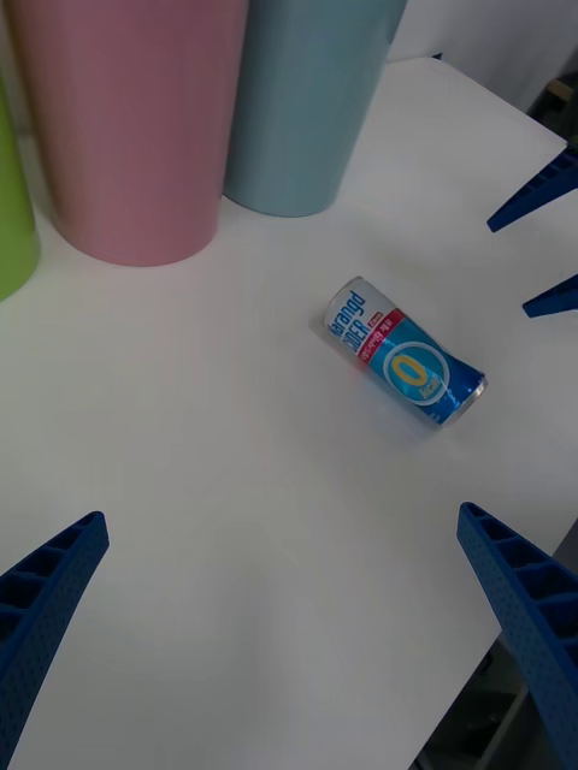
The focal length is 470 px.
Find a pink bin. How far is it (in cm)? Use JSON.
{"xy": [133, 126], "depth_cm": 29.1}
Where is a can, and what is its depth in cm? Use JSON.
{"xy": [372, 327], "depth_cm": 35.8}
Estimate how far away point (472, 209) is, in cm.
56.0
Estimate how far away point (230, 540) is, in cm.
29.8
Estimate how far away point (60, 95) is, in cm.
27.3
